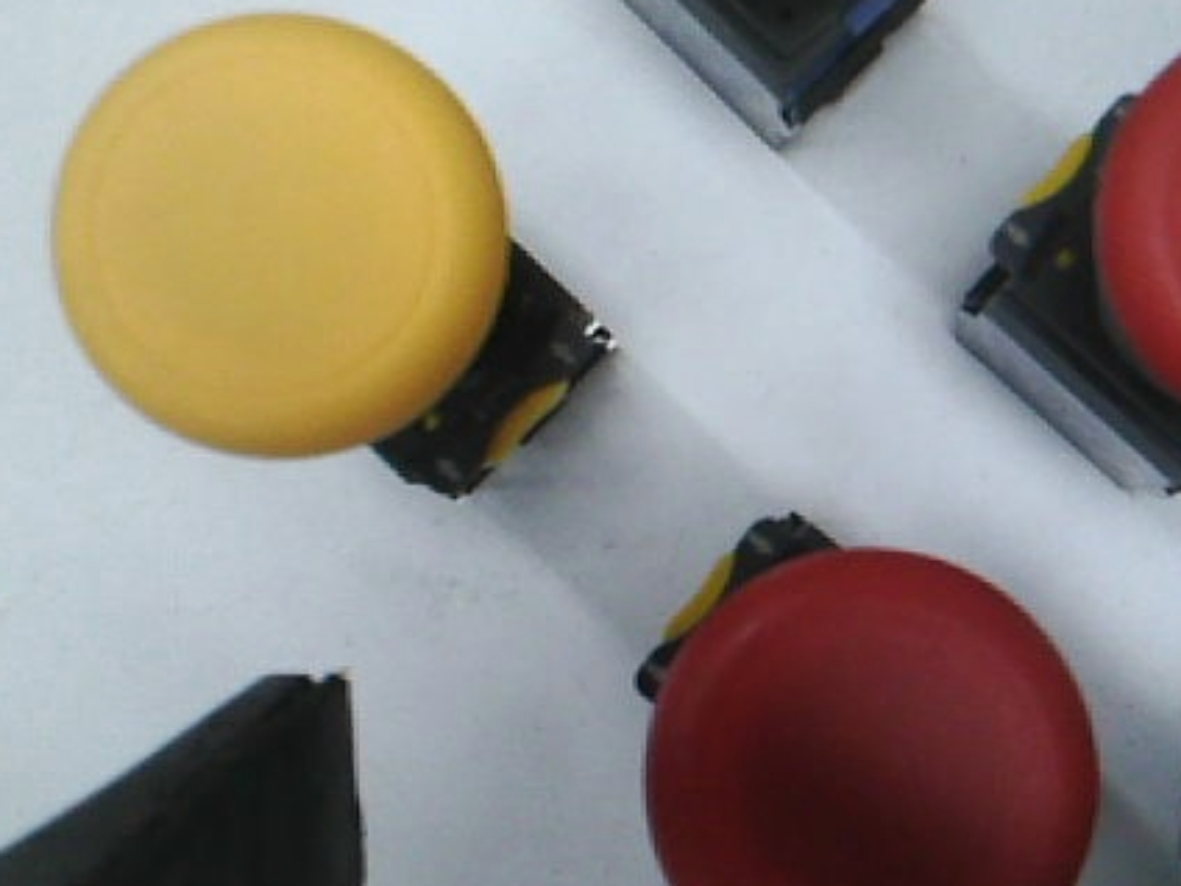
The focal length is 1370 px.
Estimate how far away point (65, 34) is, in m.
0.193
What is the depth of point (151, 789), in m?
0.090
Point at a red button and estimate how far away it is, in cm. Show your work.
Position in the image: (870, 762)
Opposite edges: (647, 778), (1096, 778)
Size in the image = 1096 - 647 = 449 px
Actual size ~ 3.8 cm
Distance = focal length * actual size / size in the image = 1370 * 3.8 / 449 = 11.6 cm
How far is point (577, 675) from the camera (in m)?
0.189
